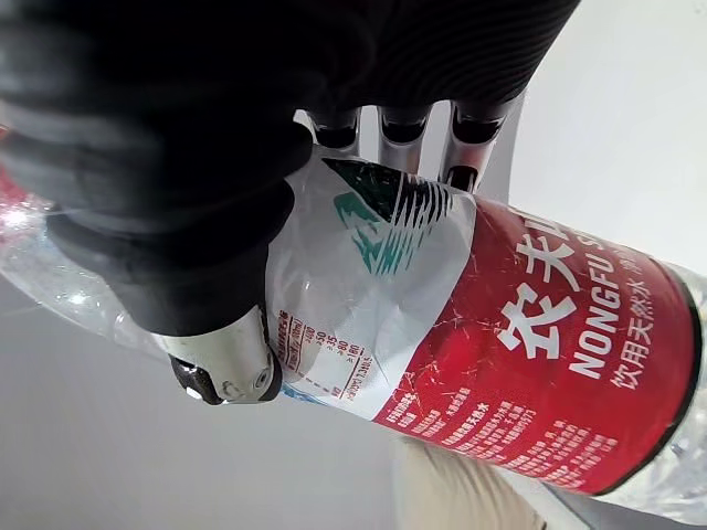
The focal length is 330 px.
(1) Depth estimate for the surface at 586,304, please. Use cm. Tell me briefly.
Solution: Measured from the camera, the surface at 586,304 is 8.3 cm away.
(2) Between the surface at 22,94 and the surface at 586,304, how far is it? Use cm. Tell me briefly.
Solution: Going straight from the surface at 586,304 to the surface at 22,94 covers 11.0 cm.
(3) Is the surface at 180,342 in excess of 4.8 cm from the lens?
Solution: Yes.
(4) how far is the surface at 180,342 from the surface at 52,309 in real life
Use cm. Tell me briefly.
Solution: The distance from the surface at 52,309 to the surface at 180,342 is 6.2 cm.
(5) I need the actual distance from the surface at 679,212 to the surface at 481,271, not the on-screen one. Use cm. Tell me briefly.
Solution: A string stretched from the surface at 679,212 to the surface at 481,271 would measure 26.1 cm.
(6) How far off is the surface at 679,212 from whoever took this picture? Use cm. Tell me briefly.
Solution: From where the picture was taken, the surface at 679,212 is about 23.9 cm away.
(7) Distance of the surface at 52,309 from the lens? Use cm. Tell me briefly.
Solution: Relative to the camera, the surface at 52,309 sits at a depth of 9.8 cm.
(8) How much distance separates the camera from the surface at 481,271? Use cm. Tell me briefly.
Solution: Along the camera's viewing axis, the surface at 481,271 is 8.3 cm out.
